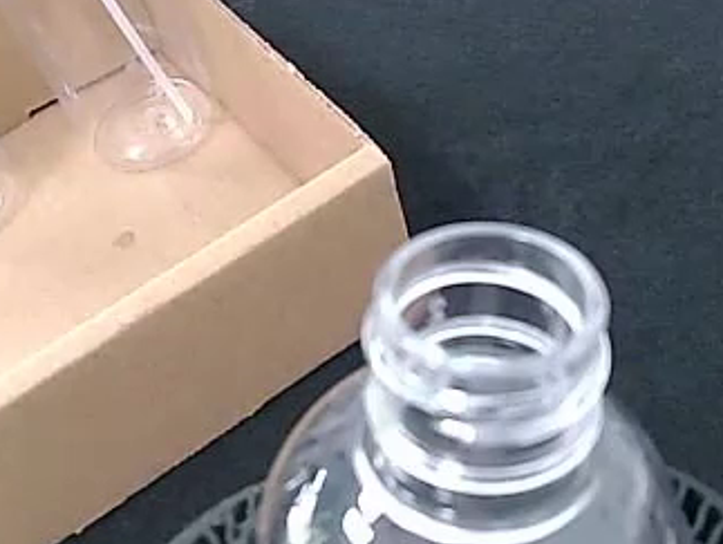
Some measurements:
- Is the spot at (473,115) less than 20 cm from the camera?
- no
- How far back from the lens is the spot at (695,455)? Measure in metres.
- 0.215 m or so.
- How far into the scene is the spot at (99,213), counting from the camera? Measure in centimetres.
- About 29.1 cm.
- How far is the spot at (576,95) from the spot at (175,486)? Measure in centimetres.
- Roughly 15.0 cm.
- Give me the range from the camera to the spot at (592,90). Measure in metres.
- Depth: 0.283 m.
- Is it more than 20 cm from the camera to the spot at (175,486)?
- yes
